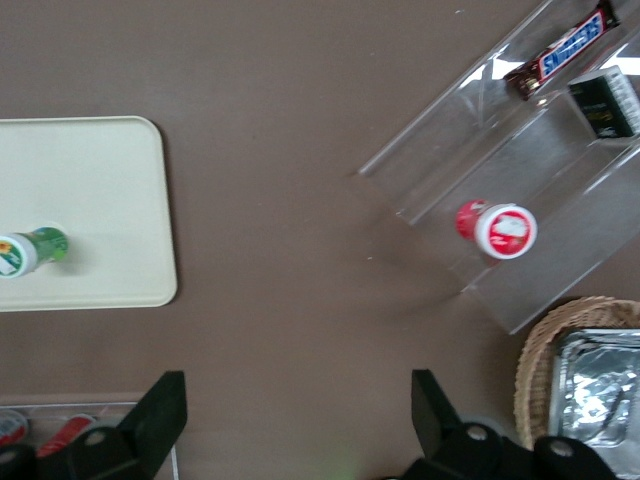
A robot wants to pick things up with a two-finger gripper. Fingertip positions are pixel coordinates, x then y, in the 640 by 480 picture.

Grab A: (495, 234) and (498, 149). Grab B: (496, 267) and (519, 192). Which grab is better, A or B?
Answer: B

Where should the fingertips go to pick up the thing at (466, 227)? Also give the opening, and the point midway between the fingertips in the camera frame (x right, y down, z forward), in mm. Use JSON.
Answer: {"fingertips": [[481, 260], [509, 194]], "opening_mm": 75, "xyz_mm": [181, -14, 408]}

